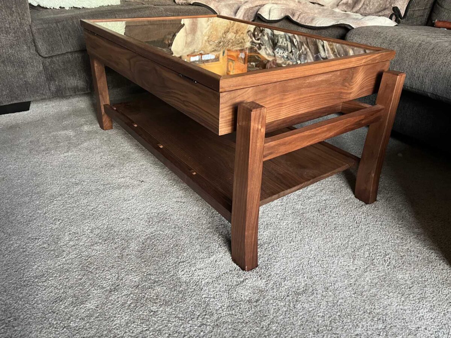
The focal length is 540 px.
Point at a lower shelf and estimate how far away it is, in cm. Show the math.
Position in the image: (218, 153)
Edges: (106, 112), (355, 164)
Size in pixels = sqrt((355 - 106)**2 + (164 - 112)**2) = 254 px
Actual size ~ 75.8 cm
Depth = focal length * actual size / size in pixels = 540 * 75.8 / 254 = 161.1 cm
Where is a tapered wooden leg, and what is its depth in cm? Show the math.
Position in the image: (247, 183)
Edges: (243, 268), (251, 102)
Size in pixels = sqrt((251 - 243)**2 + (268 - 102)**2) = 166 px
Actual size ~ 39.3 cm
Depth = focal length * actual size / size in pixels = 540 * 39.3 / 166 = 127.8 cm
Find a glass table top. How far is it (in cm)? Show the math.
Position in the image: (230, 44)
Edges: (97, 24), (373, 51)
Size in pixels = sqrt((373 - 97)**2 + (51 - 24)**2) = 277 px
Actual size ~ 81.5 cm
Depth = focal length * actual size / size in pixels = 540 * 81.5 / 277 = 158.9 cm
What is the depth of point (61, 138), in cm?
200.4
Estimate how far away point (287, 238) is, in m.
1.478
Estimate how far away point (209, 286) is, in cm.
132.2
